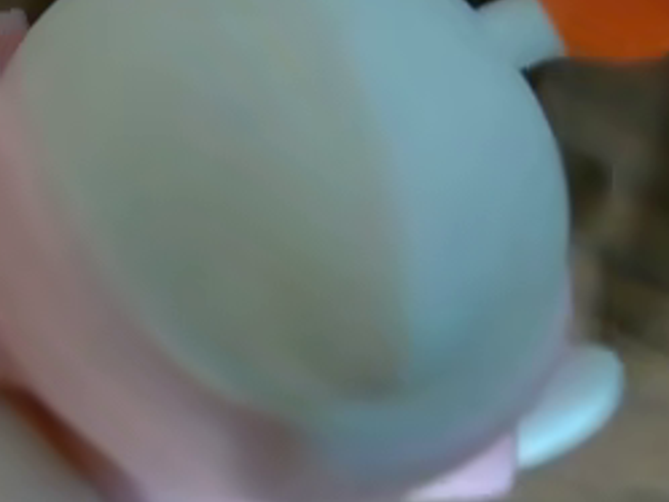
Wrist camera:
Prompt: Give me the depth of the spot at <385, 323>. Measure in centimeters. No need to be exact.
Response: 7 cm.

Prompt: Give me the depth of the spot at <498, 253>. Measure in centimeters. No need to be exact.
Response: 8 cm.

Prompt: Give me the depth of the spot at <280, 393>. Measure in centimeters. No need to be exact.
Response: 7 cm.

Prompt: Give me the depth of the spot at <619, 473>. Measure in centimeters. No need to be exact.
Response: 13 cm.

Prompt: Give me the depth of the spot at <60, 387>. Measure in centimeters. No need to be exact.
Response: 7 cm.

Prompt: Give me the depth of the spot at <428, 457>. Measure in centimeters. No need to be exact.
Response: 8 cm.

